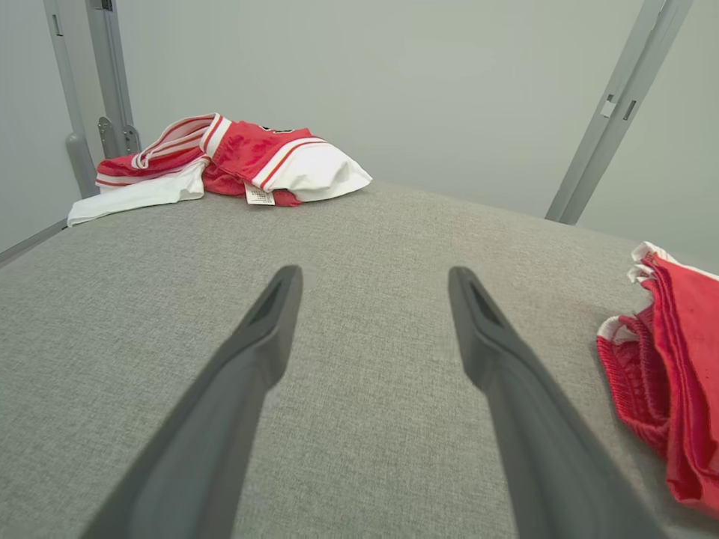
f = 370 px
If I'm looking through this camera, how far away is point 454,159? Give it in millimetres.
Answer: 665 mm.
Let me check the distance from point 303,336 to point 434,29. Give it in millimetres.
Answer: 561 mm.
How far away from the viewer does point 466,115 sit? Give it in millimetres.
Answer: 623 mm.
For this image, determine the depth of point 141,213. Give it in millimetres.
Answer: 312 mm.
